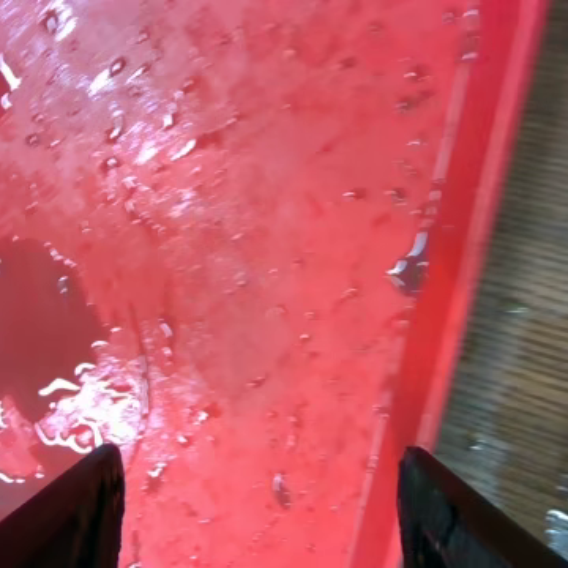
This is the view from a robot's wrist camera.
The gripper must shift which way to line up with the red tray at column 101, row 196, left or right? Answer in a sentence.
Measured against the claw, the red tray at column 101, row 196 lies left.
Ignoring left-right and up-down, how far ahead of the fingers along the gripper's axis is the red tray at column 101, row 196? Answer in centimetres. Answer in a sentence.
Measured along the approach axis, the fingertips are short of the red tray at column 101, row 196 by 10.0 centimetres.
